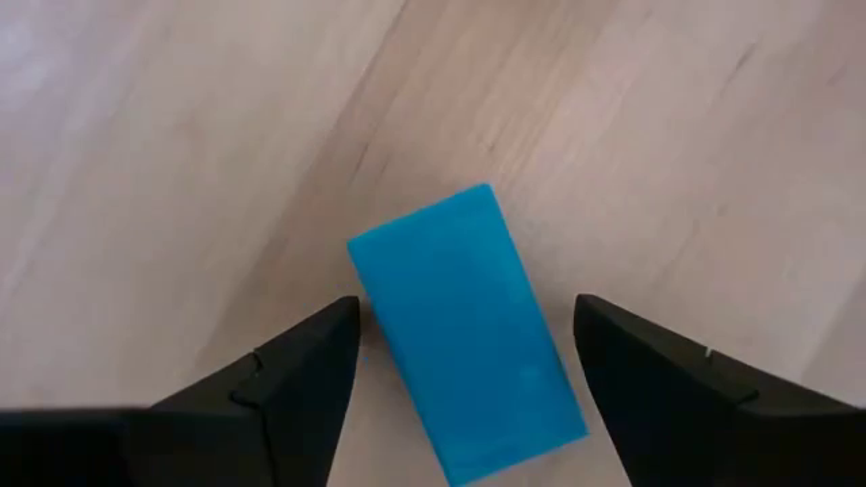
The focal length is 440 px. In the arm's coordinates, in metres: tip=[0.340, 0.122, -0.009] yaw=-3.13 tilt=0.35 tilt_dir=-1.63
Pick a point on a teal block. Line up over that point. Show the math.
Teal block: at (466, 332)
Where the gripper would land: (473, 315)
Offset right in the image ≈ -0.004 m
Offset up in the image ≈ -0.001 m
Image right, in the arm's axes = (cos(yaw), sin(yaw)) = (cos(-3.13), sin(-3.13)) = (-1.000, -0.012)
Image up, in the arm's axes = (-sin(yaw), cos(yaw)) = (0.012, -1.000)
Move = offset right * image right + offset up * image up = -0.004 * (-1.000, -0.012) + (-0.001) * (0.012, -1.000) = (0.004, 0.001) m
Target = tip + move = (0.340, 0.122) + (0.004, 0.001) = (0.344, 0.123) m
Length of the move = sqrt(0.004^2 + 0.001^2) = 0.004 m
Lined up before the move (within 0.02 m)? 0.004 < 0.02, so yes
